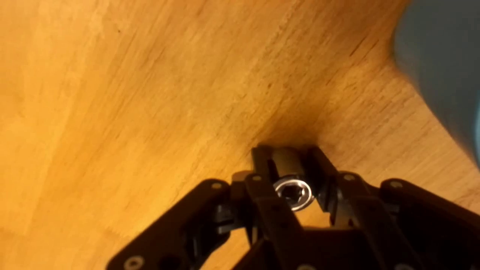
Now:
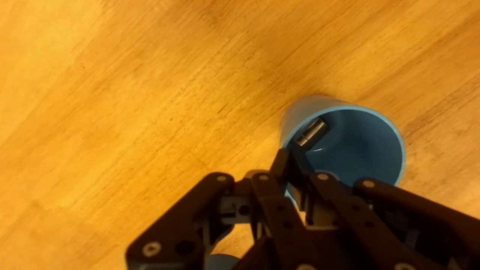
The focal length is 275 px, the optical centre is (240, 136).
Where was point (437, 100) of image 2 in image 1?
out of view
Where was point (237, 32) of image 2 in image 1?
out of view
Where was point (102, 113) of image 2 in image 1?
[163, 99]
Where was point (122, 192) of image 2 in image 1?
hidden
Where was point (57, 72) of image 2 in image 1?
[85, 49]
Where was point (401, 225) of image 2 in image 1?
on the gripper
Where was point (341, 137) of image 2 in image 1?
out of view
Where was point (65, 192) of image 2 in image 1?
[140, 214]
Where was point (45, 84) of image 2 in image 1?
[73, 73]
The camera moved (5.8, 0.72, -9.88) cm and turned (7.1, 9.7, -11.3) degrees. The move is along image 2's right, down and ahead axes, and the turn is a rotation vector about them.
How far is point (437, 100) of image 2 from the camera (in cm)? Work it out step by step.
Match in image 1: out of view, so can't triangulate
Estimated depth ≈ 24.0 cm
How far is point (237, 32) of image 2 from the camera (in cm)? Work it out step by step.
Match in image 1: out of view, so can't triangulate
Estimated depth ≈ 22.8 cm
